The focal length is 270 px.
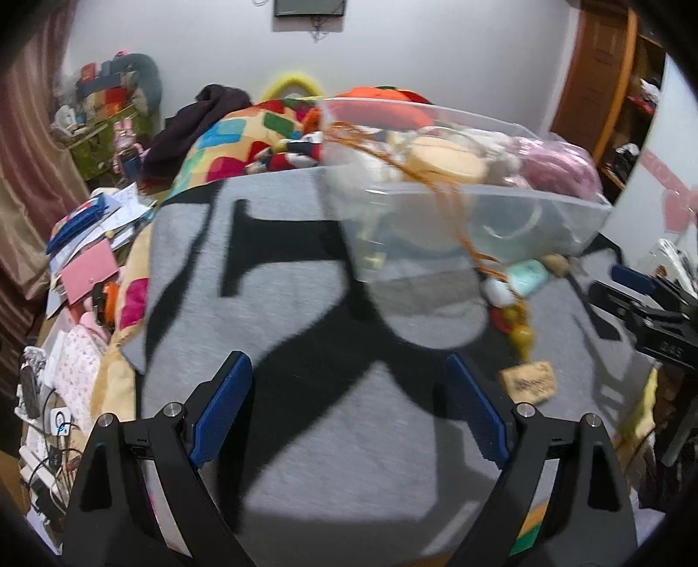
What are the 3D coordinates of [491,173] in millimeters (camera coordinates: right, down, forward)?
(106, -81, 169)

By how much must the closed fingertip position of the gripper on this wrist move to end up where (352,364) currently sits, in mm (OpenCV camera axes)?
(1, 7, 1)

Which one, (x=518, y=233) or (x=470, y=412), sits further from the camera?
(x=518, y=233)

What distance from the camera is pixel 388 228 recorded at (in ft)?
0.426

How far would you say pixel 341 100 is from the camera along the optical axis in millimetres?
197

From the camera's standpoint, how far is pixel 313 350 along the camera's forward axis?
0.440ft

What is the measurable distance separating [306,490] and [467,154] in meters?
0.216

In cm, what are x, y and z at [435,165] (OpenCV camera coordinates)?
(4.9, -6.7, 13.9)

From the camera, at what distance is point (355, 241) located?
0.154m

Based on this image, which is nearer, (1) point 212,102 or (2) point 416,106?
(2) point 416,106

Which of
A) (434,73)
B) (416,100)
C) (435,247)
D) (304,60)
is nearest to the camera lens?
(435,247)

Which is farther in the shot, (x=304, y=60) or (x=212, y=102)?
(x=304, y=60)

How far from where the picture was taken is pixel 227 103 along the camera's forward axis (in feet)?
2.102

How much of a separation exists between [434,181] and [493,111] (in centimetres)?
222.7

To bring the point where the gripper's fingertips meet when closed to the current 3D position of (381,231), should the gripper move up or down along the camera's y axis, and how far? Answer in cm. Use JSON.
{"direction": "up", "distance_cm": 6.0}

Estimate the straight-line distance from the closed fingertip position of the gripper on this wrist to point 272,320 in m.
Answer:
0.045

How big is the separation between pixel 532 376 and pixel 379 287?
0.110 meters

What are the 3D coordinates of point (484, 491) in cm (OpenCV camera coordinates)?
(6.8, 10.6, 9.1)

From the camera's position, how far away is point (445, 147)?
157 mm

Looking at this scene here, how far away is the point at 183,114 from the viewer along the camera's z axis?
1.956ft

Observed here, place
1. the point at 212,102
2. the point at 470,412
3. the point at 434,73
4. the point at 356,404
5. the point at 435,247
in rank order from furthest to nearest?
1. the point at 434,73
2. the point at 212,102
3. the point at 435,247
4. the point at 356,404
5. the point at 470,412

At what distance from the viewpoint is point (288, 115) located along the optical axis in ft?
2.414

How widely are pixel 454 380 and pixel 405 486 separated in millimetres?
57

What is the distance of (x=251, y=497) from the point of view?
0.085m

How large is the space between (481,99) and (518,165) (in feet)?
6.700

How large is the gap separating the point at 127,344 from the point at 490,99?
2.364 m

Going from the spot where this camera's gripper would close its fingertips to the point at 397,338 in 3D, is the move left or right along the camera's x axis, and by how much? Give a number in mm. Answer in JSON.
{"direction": "right", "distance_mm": 26}
